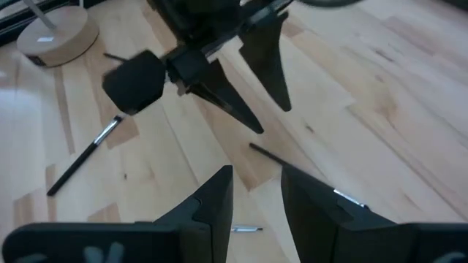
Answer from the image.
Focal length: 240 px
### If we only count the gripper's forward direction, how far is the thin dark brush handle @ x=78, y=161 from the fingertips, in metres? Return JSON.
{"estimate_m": 0.183}

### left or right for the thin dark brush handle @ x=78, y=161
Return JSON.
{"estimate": "left"}

